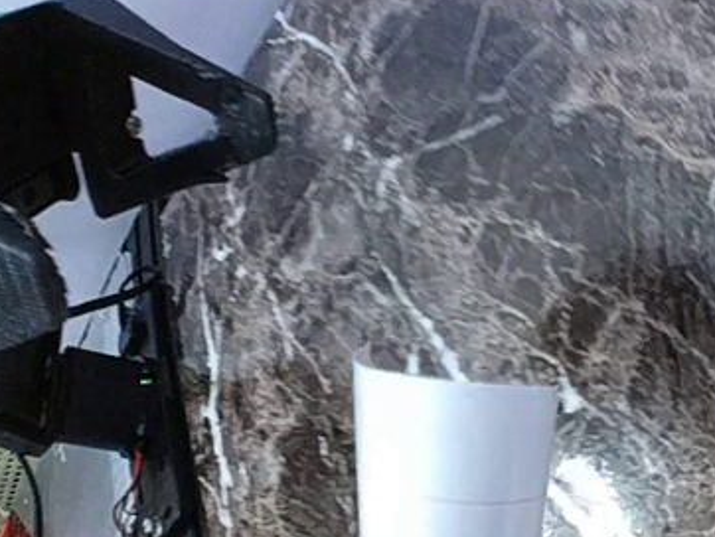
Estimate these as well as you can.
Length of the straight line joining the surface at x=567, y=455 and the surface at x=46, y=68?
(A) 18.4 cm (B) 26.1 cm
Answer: A
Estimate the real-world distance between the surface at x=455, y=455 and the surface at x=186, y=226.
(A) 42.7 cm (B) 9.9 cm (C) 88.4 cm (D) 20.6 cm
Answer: A
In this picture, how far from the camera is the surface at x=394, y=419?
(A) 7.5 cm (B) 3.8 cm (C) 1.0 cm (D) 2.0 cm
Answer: A
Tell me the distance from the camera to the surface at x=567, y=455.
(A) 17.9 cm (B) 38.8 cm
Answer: A
